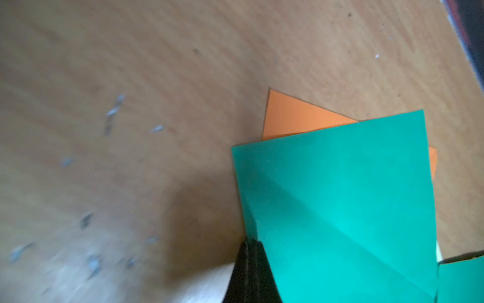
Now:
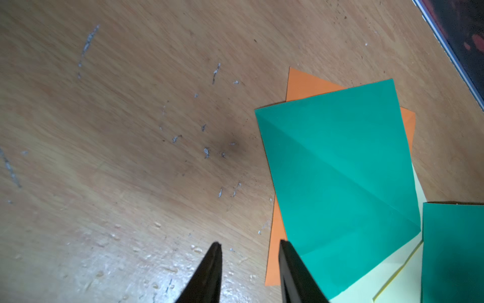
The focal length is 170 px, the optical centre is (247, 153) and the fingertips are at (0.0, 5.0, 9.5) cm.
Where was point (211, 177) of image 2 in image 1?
out of view
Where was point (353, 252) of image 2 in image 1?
out of view
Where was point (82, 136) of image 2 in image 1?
out of view
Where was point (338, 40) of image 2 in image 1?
[338, 50]
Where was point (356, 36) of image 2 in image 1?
[363, 43]
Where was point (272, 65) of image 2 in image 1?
[228, 94]
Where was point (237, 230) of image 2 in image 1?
out of view
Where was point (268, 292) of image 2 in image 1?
out of view
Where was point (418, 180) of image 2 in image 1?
[437, 241]
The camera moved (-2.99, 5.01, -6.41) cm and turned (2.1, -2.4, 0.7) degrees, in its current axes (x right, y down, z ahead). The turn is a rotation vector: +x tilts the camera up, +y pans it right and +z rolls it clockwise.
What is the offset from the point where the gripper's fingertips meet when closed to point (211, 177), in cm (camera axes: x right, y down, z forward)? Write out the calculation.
In image 1: out of view, so can't triangulate
Depth ~ 14.0 cm
Right of the camera = (x - centre x) * depth / focal length = (211 - 247) * 14.0 / 170 = -3.0 cm
Down from the camera = (y - centre y) * depth / focal length = (177 - 153) * 14.0 / 170 = 2.0 cm
From the fingertips = (right, down, depth) - fingertips = (-3.0, 2.0, 14.0) - (0.0, 5.0, 9.5) = (-3.0, -3.0, 4.5) cm
Between the fingers? no
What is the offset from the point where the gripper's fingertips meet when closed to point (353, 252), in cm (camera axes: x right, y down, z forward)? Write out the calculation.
In image 1: out of view, so can't triangulate
Depth ~ 18.7 cm
Right of the camera ~ 11.6 cm
Down from the camera ~ 10.2 cm
From the fingertips = (right, down, depth) - fingertips = (11.6, 10.2, 18.7) - (0.0, 5.0, 9.5) = (11.6, 5.2, 9.2) cm
Between the fingers? no
